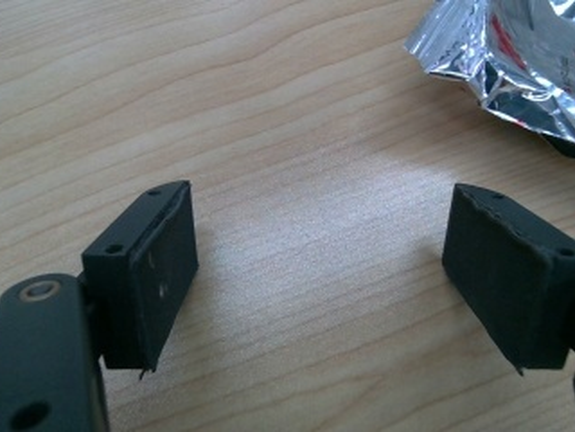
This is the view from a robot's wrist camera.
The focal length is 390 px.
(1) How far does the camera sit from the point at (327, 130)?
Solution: 128 mm
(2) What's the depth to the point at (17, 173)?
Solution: 121 mm
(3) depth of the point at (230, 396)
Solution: 97 mm
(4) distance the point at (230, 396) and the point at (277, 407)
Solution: 12 mm
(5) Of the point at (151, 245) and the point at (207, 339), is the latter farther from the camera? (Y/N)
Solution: Y
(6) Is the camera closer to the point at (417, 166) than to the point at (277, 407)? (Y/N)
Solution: N
